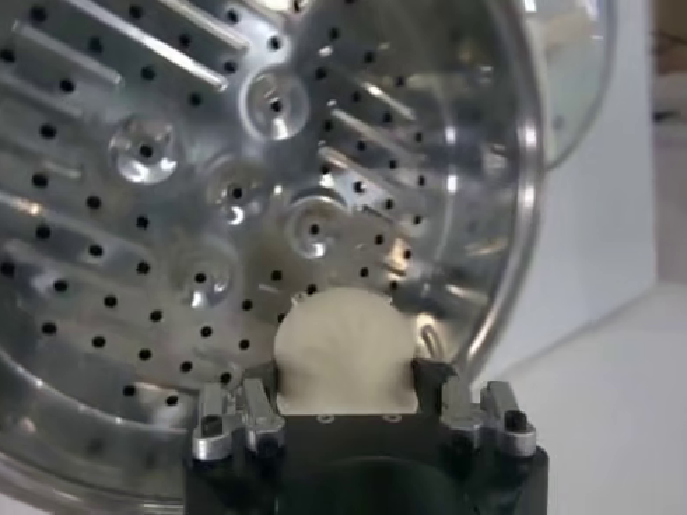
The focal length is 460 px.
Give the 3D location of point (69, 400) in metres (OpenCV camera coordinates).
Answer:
(-0.141, 0.073, 0.228)

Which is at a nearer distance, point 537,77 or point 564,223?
point 537,77

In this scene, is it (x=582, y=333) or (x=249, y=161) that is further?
(x=582, y=333)

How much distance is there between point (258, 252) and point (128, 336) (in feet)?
0.272

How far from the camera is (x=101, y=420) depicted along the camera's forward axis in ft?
0.757

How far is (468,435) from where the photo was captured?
150mm

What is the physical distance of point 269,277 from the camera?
0.267 m

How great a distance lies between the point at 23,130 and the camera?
206 millimetres

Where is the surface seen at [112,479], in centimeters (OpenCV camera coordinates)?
(-10.5, 10.0, 20.1)

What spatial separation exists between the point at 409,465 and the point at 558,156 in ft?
1.621

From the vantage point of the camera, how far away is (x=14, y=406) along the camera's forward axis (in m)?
0.203

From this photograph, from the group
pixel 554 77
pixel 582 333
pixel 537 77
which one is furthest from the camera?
pixel 582 333

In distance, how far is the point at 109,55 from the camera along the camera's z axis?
8.46 inches

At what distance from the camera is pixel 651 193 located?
617mm

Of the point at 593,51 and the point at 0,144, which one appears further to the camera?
the point at 593,51

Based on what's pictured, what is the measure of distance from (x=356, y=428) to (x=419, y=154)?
189 mm

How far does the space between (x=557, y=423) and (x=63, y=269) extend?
0.495 metres

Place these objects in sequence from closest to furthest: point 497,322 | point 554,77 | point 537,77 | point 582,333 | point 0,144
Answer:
point 0,144, point 537,77, point 497,322, point 554,77, point 582,333

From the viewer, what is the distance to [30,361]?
0.722 ft

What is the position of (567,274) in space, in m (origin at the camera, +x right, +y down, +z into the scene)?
(0.278, 0.022, 0.582)

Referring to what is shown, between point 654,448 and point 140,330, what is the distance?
48.0 cm

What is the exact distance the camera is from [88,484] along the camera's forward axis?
18.9 cm

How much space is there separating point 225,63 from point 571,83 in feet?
1.425
